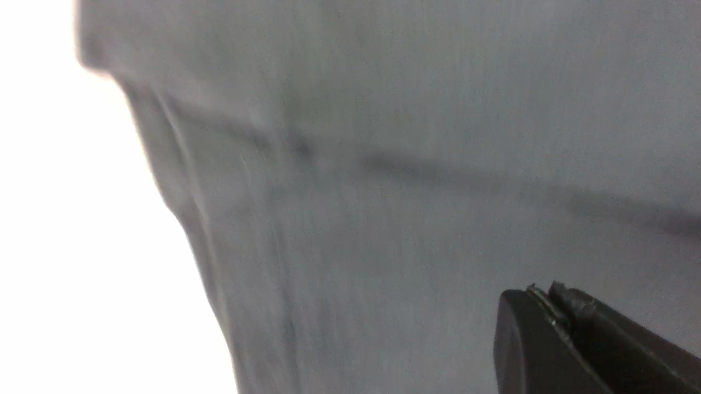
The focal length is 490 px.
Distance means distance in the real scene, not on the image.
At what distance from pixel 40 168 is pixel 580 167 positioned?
0.17m

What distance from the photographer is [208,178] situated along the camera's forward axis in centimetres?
15.3

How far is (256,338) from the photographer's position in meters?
0.17

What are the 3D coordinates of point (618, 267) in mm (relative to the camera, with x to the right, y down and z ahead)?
(102, 25, 191)

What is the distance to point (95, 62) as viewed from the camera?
0.454 ft

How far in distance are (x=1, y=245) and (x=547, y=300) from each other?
0.15 metres

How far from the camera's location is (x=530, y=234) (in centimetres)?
17.9

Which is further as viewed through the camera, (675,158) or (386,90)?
(675,158)

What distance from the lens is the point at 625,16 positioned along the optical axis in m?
0.16

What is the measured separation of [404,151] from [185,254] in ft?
0.26

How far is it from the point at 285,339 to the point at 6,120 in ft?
0.35

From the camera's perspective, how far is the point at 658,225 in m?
0.19

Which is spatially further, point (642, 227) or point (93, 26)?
point (642, 227)

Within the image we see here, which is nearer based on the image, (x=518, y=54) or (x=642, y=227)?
(x=518, y=54)

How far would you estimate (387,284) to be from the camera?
0.17 m

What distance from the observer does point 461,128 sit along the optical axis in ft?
0.53

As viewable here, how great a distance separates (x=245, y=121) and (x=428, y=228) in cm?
7.1

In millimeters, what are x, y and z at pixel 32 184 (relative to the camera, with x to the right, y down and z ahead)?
(-93, -6, 145)

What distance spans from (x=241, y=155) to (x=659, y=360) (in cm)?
11.8

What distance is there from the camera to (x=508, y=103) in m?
0.16

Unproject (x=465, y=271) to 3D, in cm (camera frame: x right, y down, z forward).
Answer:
(4.1, 2.5, 17.8)
